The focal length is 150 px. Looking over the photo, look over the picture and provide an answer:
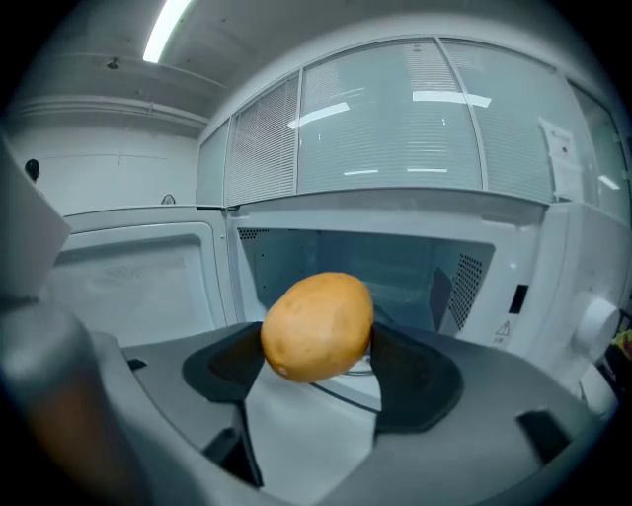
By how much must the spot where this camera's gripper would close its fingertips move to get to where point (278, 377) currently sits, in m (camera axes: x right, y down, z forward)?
(-0.051, 0.143, 0.082)

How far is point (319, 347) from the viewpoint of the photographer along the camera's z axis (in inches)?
2.56

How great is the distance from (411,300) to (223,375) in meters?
0.39

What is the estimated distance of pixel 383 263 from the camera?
14.24 inches

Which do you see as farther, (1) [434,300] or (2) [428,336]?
(1) [434,300]

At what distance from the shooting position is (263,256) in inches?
10.30

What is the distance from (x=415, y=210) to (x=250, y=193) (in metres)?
1.39

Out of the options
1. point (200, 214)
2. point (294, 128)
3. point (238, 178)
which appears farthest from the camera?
point (238, 178)

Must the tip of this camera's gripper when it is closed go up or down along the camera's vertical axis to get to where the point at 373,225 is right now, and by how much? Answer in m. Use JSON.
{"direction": "up", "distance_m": 0.071}

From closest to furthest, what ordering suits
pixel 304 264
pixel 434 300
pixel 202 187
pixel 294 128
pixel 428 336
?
pixel 428 336, pixel 434 300, pixel 304 264, pixel 294 128, pixel 202 187

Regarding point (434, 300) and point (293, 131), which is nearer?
point (434, 300)

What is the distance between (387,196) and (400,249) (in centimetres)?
28.5

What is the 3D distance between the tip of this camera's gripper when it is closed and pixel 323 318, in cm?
4.1

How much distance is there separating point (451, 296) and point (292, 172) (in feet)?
3.50

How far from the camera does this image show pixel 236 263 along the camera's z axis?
0.703 ft

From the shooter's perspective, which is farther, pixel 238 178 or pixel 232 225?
pixel 238 178

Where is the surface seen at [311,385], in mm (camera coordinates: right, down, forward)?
(-7, 199, 176)

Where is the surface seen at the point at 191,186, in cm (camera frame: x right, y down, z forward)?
(-203.1, -105.1, 188.6)

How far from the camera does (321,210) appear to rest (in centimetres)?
12.5

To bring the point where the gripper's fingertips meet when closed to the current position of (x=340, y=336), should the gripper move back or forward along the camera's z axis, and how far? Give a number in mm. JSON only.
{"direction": "back", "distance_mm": 38}

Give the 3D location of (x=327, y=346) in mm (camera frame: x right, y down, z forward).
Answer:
(5, 47, 66)

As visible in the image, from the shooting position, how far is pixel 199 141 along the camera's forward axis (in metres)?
1.76

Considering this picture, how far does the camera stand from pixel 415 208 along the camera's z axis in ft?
0.28

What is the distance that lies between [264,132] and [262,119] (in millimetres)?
181

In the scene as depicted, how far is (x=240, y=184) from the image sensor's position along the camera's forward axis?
4.179 feet

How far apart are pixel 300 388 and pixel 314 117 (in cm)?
125.0

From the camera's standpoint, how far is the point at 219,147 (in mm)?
1443
